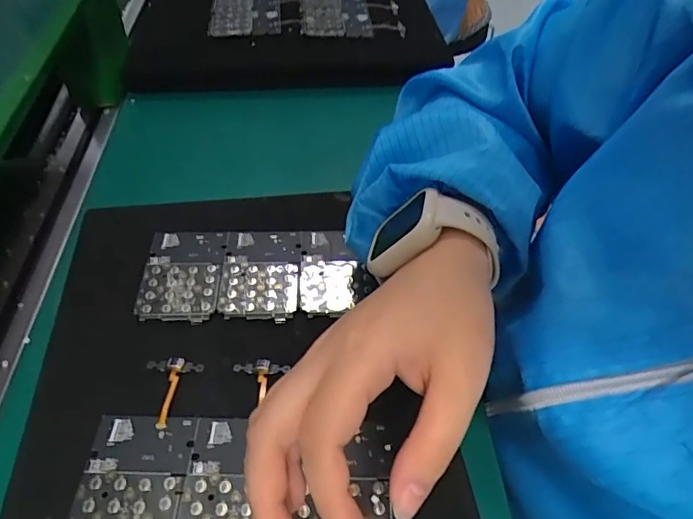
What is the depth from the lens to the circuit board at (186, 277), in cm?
36.2
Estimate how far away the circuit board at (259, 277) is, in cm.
36.4
